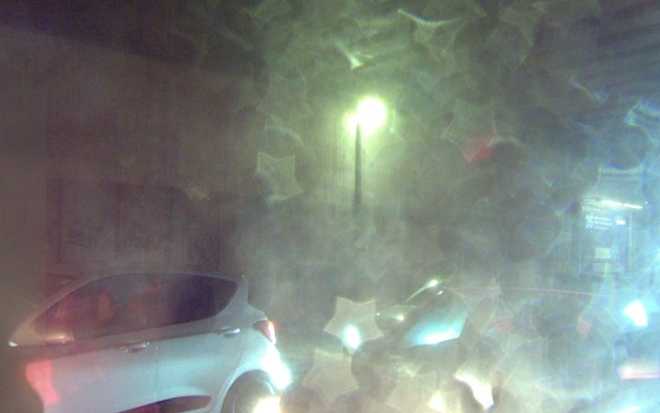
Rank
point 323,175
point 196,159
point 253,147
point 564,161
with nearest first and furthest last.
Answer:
point 196,159
point 253,147
point 323,175
point 564,161

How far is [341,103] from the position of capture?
54.1 ft

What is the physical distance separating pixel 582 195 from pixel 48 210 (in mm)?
17885

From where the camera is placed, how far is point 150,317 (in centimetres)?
571

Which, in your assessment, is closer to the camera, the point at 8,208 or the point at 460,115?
the point at 8,208

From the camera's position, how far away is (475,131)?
801 inches

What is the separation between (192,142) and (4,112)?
3.46m

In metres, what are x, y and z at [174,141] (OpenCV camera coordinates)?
(-2.74, -1.09, 13.32)

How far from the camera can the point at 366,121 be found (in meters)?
17.2

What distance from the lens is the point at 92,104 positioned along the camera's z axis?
39.9 feet

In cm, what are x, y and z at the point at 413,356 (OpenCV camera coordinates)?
(52, 90, 475)

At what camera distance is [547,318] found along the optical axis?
644cm

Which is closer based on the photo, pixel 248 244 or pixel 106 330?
pixel 106 330

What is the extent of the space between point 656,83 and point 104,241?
1218 centimetres

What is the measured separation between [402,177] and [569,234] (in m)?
8.26

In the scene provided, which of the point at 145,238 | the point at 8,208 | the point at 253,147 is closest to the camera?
the point at 8,208

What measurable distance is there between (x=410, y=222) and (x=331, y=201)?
2774 millimetres

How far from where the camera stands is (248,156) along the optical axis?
47.7 ft

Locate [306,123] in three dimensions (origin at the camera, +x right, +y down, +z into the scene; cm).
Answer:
(-51, -162, 1573)

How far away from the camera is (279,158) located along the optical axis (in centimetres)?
1513

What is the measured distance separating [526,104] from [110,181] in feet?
36.9

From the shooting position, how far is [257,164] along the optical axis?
14.7m

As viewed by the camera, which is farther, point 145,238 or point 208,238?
point 208,238
